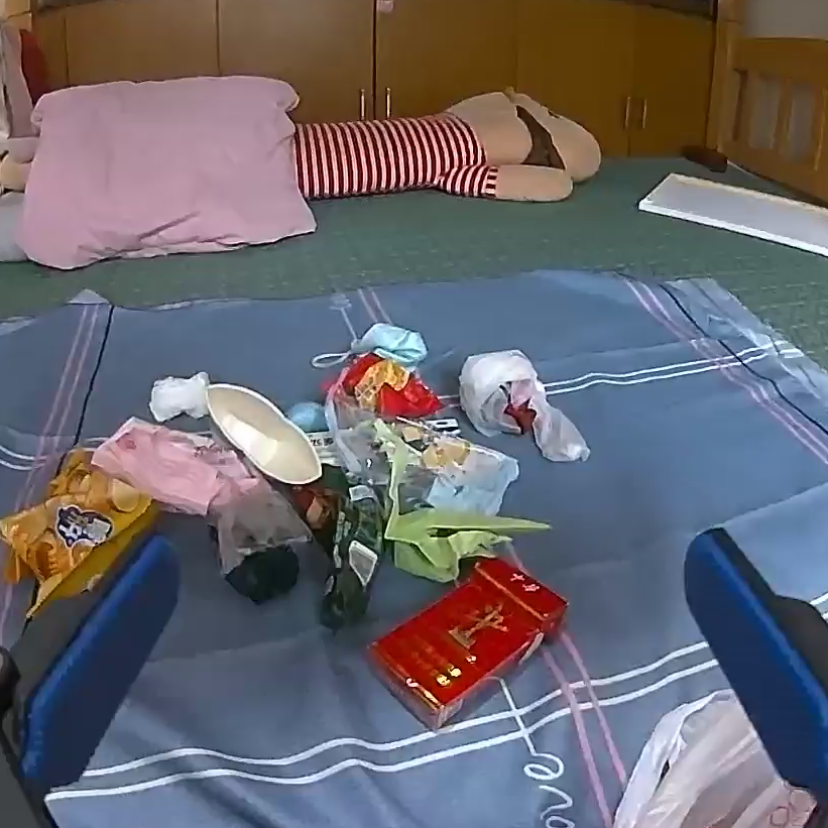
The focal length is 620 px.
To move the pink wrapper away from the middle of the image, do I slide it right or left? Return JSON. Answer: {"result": "left"}
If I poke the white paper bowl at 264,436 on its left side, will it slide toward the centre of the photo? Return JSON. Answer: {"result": "yes"}
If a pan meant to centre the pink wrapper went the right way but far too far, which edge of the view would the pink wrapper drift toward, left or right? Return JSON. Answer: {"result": "right"}
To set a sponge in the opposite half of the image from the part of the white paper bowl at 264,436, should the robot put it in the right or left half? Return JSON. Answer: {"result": "right"}
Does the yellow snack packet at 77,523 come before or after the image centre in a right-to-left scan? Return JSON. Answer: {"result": "after"}
